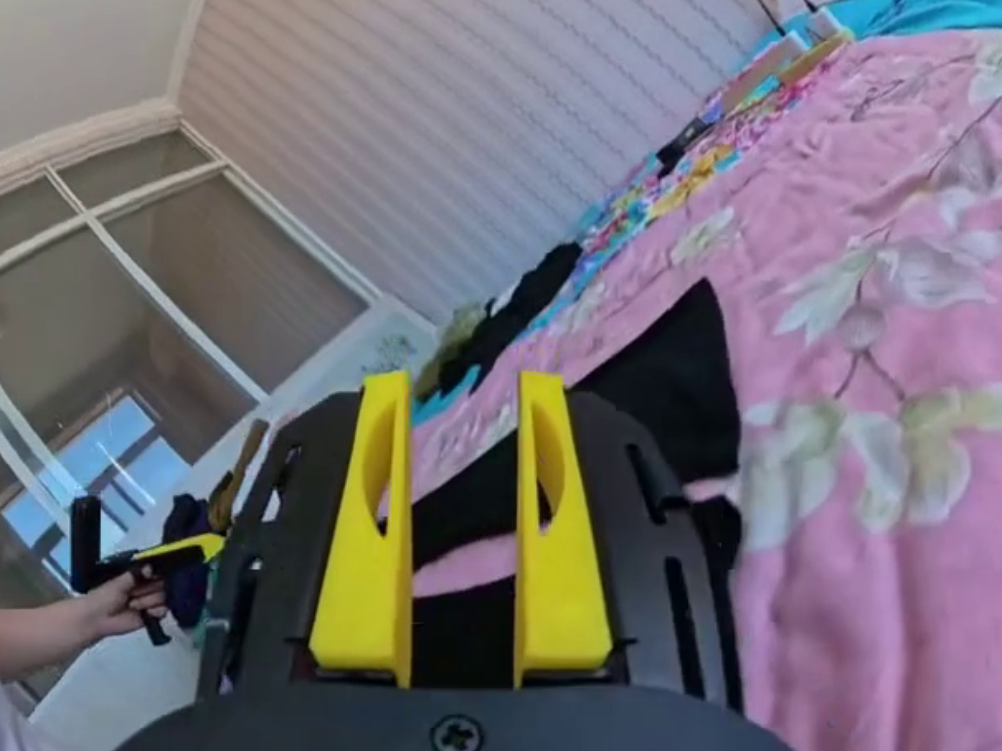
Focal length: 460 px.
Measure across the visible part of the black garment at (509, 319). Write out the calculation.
True size ~ 52.9 cm
Edges: (440, 394), (578, 247)
Size in the image = sqrt((578 - 440)**2 + (394 - 247)**2) = 202 px
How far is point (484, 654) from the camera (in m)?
0.243
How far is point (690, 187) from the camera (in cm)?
66.8
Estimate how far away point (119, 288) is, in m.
1.624
